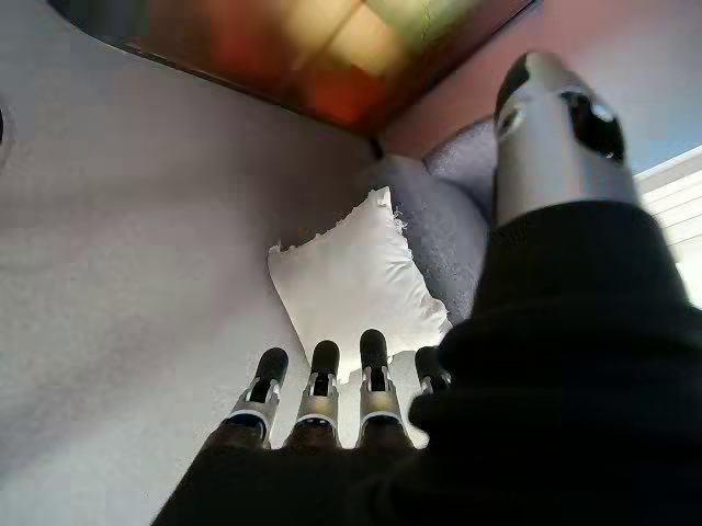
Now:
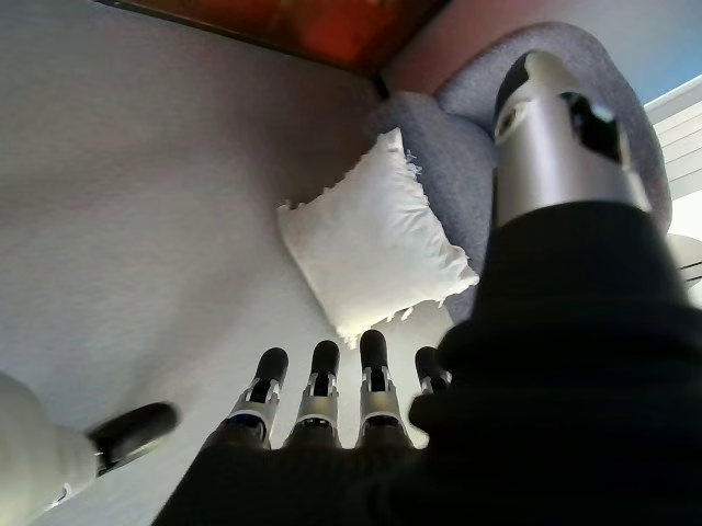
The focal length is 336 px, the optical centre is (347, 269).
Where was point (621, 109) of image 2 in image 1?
hidden
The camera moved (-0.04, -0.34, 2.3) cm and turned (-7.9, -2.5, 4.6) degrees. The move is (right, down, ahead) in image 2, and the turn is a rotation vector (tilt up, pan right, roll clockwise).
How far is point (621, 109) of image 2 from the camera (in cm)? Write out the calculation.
Same point in image 1: hidden, so can't triangulate
Depth by eye ≈ 103.0 cm
